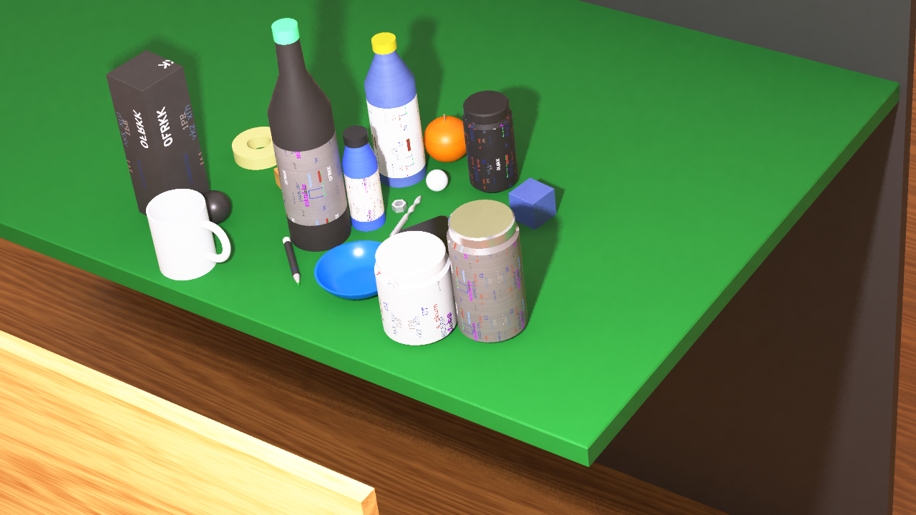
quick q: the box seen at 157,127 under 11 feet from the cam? Yes.
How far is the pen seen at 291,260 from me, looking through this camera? ~8 feet.
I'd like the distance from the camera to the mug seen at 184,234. ~8 feet.
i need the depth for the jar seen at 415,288 ~7 feet.
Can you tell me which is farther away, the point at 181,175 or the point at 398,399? The point at 398,399.
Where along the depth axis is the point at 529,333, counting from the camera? ~8 feet.
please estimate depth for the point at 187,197 ~8 feet.
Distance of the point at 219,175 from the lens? ~9 feet.
